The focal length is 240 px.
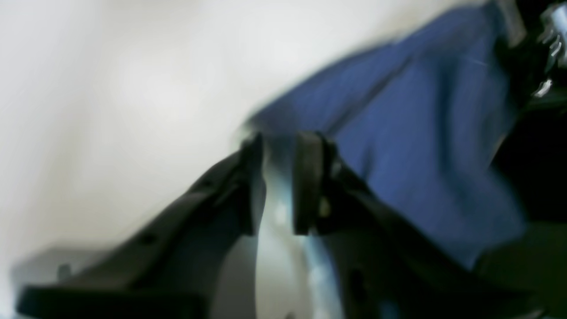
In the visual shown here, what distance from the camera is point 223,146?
0.15 meters

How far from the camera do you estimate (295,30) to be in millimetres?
186

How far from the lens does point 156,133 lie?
5.17 inches

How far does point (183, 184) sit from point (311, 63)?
0.431 ft

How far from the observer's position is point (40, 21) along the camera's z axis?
0.361ft

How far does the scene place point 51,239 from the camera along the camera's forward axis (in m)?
0.11

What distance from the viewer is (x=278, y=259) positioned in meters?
0.16

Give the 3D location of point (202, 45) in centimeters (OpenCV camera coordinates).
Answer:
(-5.3, -7.2, 14.8)

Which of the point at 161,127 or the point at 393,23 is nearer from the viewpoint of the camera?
the point at 161,127

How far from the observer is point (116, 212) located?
0.392ft

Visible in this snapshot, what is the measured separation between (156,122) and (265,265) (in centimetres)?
10.9

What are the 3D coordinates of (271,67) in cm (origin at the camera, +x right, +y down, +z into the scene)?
(-1.2, -6.8, 17.2)

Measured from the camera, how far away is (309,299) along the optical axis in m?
0.17

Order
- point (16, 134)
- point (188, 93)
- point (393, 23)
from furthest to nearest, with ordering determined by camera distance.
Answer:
1. point (393, 23)
2. point (188, 93)
3. point (16, 134)

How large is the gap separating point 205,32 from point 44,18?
0.248ft

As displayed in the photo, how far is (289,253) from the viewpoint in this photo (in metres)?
0.17

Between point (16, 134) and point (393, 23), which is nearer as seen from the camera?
point (16, 134)

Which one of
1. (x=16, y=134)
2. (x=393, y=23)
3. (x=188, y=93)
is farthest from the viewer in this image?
(x=393, y=23)

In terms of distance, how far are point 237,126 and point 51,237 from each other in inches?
4.16

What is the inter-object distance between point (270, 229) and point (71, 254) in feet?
0.34

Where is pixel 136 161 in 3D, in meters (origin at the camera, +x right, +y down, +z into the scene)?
(-0.080, 0.000, 0.126)

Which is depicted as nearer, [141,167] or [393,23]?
[141,167]

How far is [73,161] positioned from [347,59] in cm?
20.4
